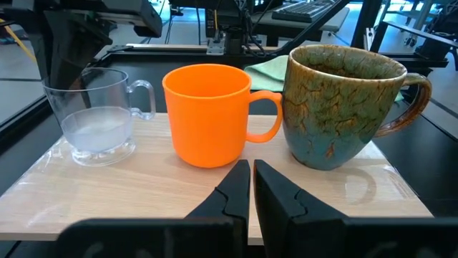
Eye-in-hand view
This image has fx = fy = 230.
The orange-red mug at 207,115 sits 10.2 centimetres from the gripper's fingertips.
